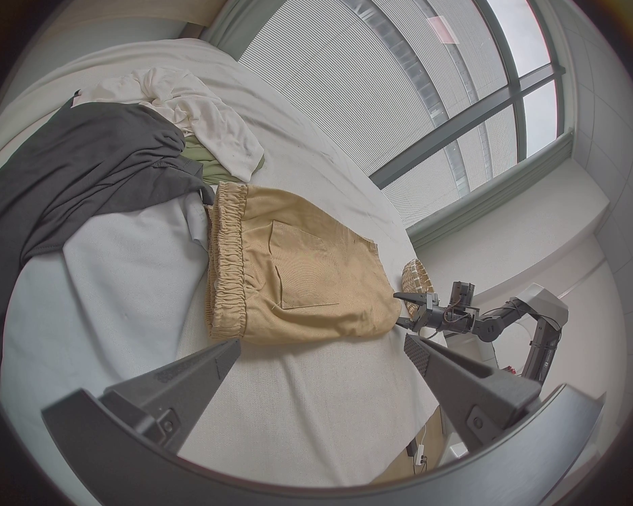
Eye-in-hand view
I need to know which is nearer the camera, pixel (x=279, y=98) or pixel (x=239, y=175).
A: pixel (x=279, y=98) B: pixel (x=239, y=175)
B
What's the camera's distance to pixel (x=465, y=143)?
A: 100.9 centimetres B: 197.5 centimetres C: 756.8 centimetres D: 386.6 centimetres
A
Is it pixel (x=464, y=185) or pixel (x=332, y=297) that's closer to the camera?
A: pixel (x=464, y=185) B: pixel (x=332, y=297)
B
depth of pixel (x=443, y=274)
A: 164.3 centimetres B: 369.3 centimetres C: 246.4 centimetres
A
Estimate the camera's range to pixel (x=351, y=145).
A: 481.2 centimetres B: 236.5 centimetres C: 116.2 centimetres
C
